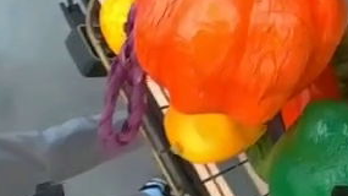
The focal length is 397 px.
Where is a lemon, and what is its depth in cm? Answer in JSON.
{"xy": [205, 136], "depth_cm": 21.9}
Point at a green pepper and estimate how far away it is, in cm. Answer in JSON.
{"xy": [334, 155], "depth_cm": 12.2}
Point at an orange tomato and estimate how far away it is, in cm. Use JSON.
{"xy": [237, 14], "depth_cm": 11.7}
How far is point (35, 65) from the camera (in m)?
1.78
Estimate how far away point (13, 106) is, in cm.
193.0
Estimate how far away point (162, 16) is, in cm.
12.6
